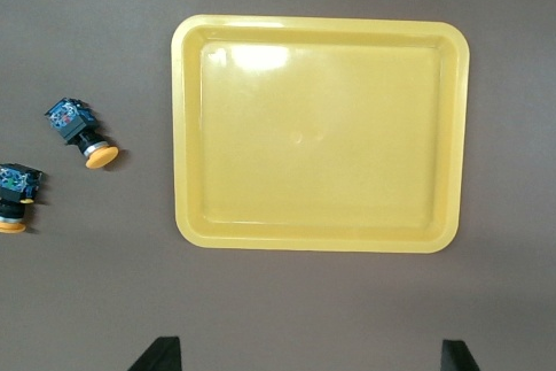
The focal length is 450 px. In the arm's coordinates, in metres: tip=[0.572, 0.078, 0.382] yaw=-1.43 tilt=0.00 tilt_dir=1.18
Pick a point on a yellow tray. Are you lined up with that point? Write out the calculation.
Yellow tray: pixel (320, 125)
Spot straight below the gripper: (333, 200)
Gap right in the picture ≈ -0.014 m
Gap up in the picture ≈ 0.091 m
Picture right, in the arm's axes = (cos(yaw), sin(yaw)) = (cos(-1.43), sin(-1.43)) = (0.140, -0.990)
Picture up, in the arm's axes = (-sin(yaw), cos(yaw)) = (0.990, 0.140)
Move = gap right × picture right + gap up × picture up = -0.014 × (0.140, -0.990) + 0.091 × (0.990, 0.140) = (0.088, 0.027) m
Goal = tip + move = (0.572, 0.078) + (0.088, 0.027) = (0.660, 0.105) m
Length of the move = √(0.088² + 0.027²) = 0.092 m
Lined up (within 0.02 m)? 0.092 ≥ 0.02, so no
